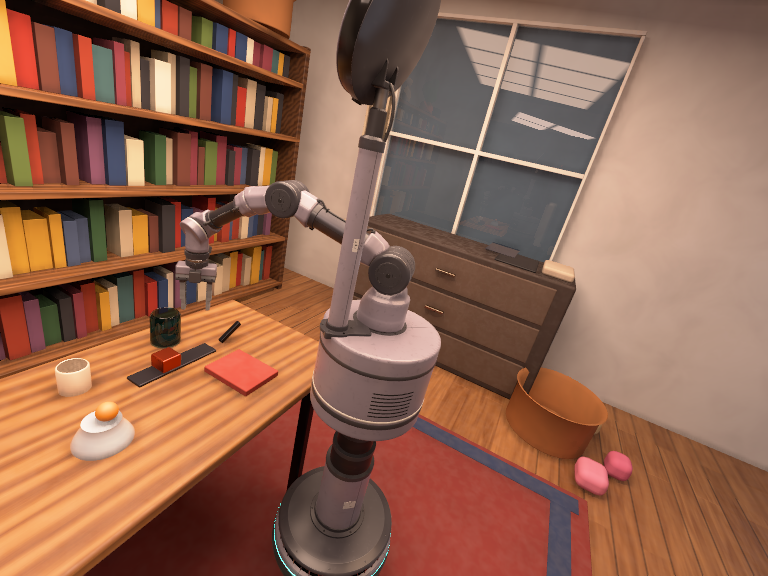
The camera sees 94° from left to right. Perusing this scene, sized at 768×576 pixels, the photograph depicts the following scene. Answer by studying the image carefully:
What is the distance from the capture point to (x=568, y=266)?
251.0 cm

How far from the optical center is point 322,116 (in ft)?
11.050

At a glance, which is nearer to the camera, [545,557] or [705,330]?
[545,557]

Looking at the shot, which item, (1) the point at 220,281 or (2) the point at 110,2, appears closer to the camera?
(2) the point at 110,2

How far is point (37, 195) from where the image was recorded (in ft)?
5.361

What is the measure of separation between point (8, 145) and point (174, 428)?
63.32 inches

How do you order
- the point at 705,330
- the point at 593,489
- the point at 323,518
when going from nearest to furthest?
the point at 323,518 → the point at 593,489 → the point at 705,330

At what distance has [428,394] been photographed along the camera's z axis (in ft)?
8.176

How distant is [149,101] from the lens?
204.3cm

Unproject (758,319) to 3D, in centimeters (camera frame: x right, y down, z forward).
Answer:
(245.1, 20.6, 234.8)

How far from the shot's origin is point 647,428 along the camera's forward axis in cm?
269.5

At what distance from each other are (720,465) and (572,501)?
146.6 cm

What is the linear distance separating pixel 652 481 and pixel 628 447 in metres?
0.269

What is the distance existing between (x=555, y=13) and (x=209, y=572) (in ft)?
11.641

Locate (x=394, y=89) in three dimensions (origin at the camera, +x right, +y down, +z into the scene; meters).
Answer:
(0.022, -0.419, 0.758)

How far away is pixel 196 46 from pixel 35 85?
2.604ft

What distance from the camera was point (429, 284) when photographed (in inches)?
105.63

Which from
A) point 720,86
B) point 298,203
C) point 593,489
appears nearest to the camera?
point 298,203

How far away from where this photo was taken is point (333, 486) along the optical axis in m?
1.163

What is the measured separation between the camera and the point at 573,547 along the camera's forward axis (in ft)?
5.416

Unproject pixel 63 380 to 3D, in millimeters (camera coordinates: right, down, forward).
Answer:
(-818, 236, 916)

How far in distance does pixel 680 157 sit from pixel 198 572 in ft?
10.926

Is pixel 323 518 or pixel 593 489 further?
pixel 593 489
